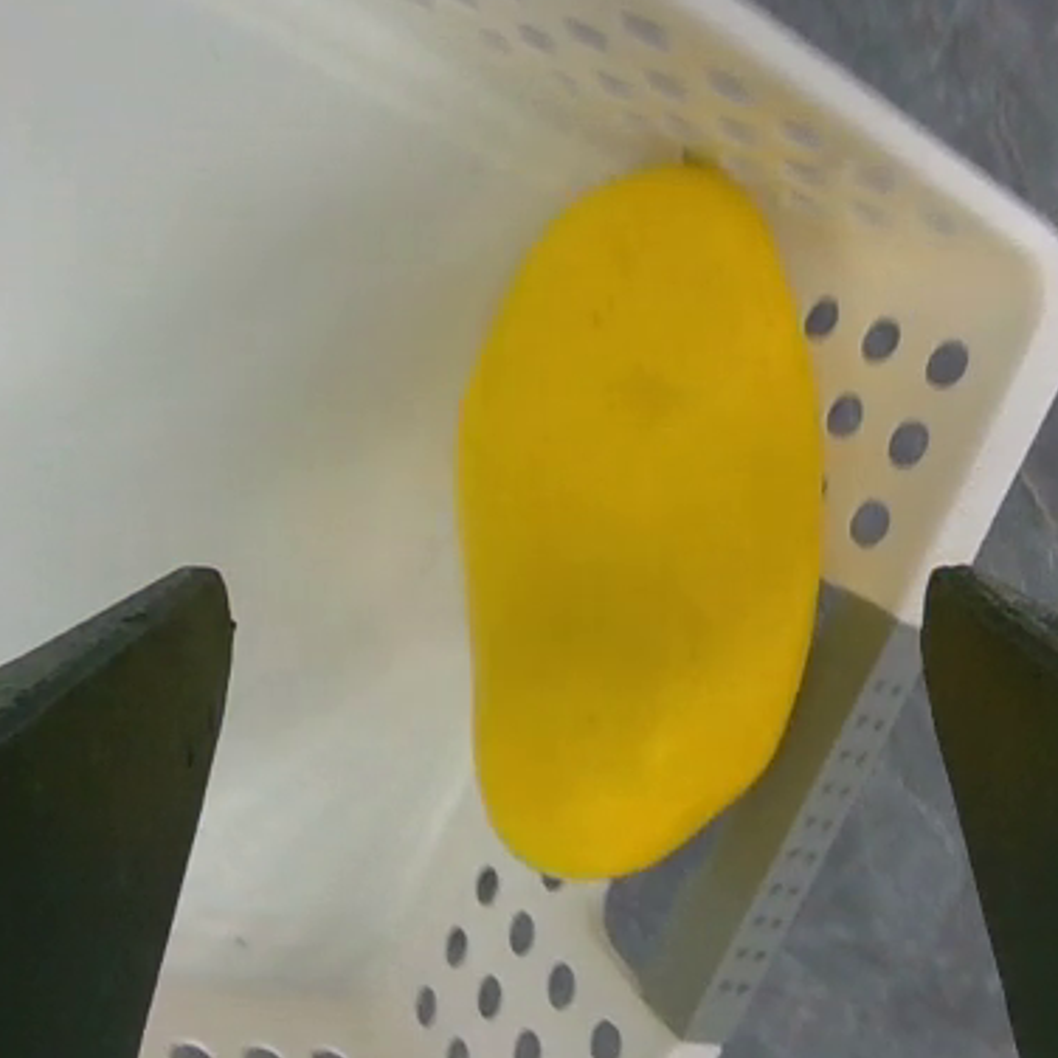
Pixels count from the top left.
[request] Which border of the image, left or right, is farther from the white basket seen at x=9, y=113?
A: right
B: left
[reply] A
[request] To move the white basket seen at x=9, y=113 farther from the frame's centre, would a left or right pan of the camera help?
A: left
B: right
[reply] B
